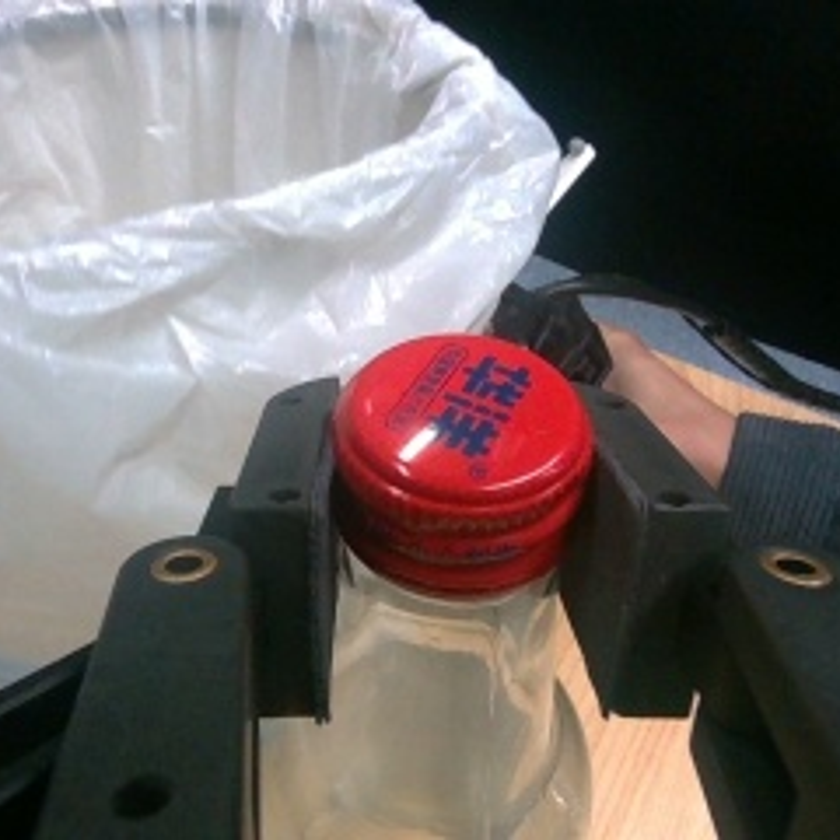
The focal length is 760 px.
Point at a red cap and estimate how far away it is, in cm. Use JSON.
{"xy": [460, 414], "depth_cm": 9.2}
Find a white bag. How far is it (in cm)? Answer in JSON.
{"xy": [12, 253], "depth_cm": 13.1}
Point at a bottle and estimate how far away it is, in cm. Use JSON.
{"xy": [442, 757], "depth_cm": 10.2}
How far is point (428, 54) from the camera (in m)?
0.23
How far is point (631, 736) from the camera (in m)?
0.32
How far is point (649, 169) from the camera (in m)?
1.23
